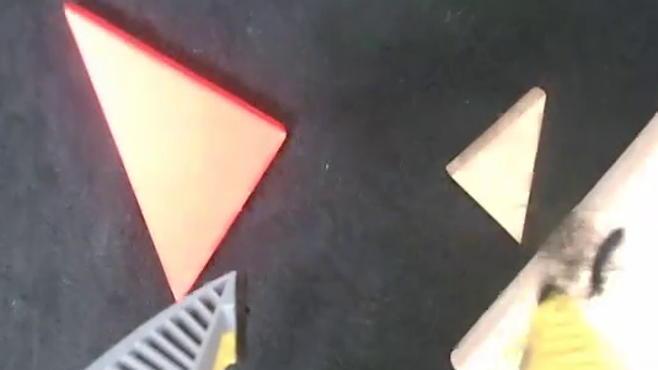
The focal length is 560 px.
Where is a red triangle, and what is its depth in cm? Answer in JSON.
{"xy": [176, 144], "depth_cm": 16.4}
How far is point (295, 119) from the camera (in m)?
0.163
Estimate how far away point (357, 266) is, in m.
0.187
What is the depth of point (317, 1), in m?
0.149
